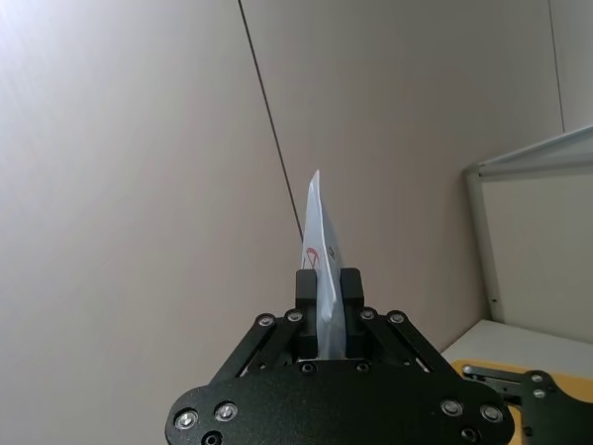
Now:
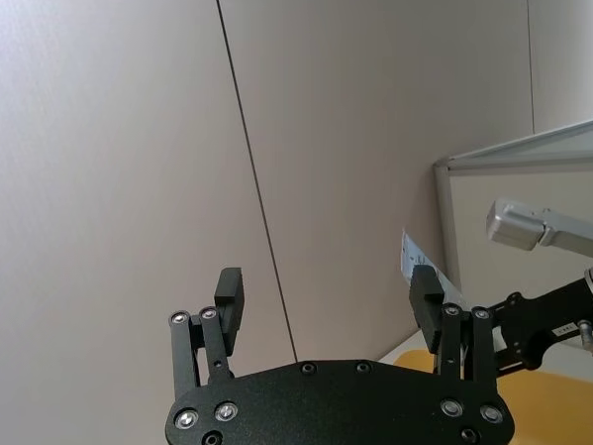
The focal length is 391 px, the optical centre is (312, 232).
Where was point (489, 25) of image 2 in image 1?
[513, 29]
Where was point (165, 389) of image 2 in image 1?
hidden
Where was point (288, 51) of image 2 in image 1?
[318, 72]
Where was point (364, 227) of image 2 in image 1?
[397, 237]
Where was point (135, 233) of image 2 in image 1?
[182, 254]
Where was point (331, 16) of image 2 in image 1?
[357, 35]
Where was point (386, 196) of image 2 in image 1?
[417, 206]
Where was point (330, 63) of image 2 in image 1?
[358, 81]
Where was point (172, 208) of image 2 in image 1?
[216, 229]
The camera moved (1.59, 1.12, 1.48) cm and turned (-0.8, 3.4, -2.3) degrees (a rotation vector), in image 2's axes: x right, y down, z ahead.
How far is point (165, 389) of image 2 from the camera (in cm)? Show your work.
Same point in image 1: hidden, so can't triangulate
Depth by eye ≈ 46.6 cm
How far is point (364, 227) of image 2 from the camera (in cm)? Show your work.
Same point in image 1: (397, 237)
Lens distortion: small
With the camera's turn undone = (397, 237) rotated by (0.8, -3.4, 2.3) degrees = (373, 234)
Disparity in x = 373 - 364 = 9 px, too small to triangulate
Depth by eye ≈ 60.1 cm
